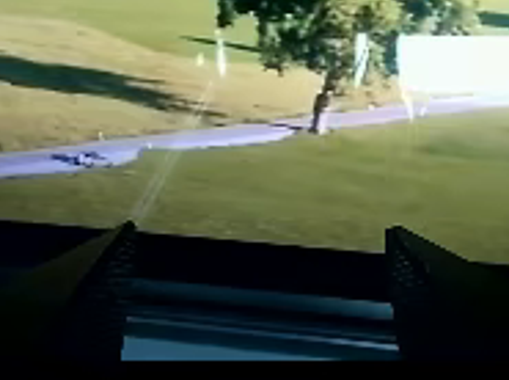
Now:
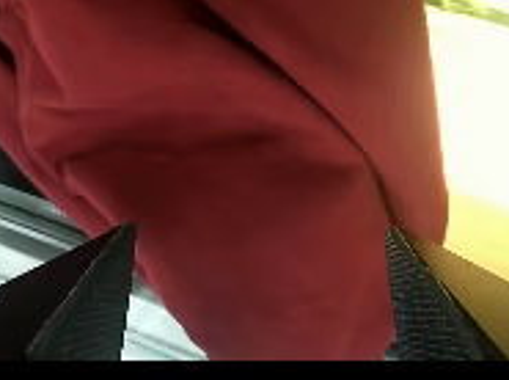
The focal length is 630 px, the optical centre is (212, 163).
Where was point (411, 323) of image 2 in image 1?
on the gripper
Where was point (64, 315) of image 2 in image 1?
on the gripper
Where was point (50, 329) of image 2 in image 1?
on the gripper
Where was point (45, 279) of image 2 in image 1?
on the gripper
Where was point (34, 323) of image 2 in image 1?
on the gripper
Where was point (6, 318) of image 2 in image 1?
on the gripper
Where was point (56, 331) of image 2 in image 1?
on the gripper
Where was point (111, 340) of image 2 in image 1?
on the gripper
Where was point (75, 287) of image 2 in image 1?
on the gripper
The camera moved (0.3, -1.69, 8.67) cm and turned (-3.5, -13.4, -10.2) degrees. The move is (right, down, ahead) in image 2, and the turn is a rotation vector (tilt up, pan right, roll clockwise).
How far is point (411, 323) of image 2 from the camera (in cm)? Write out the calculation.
Match in image 1: it moves with the camera, so can't triangulate
Depth by eye ≈ 14.8 cm
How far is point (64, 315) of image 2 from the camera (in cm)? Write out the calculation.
Match in image 1: it moves with the camera, so can't triangulate
Depth by eye ≈ 11.9 cm
